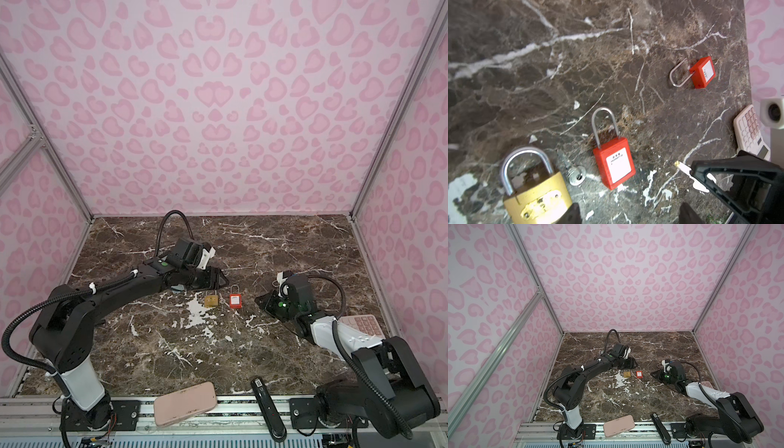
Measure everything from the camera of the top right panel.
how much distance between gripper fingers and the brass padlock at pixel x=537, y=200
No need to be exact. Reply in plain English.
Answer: The gap from the gripper tips to the brass padlock at pixel x=537, y=200 is around 9 centimeters.
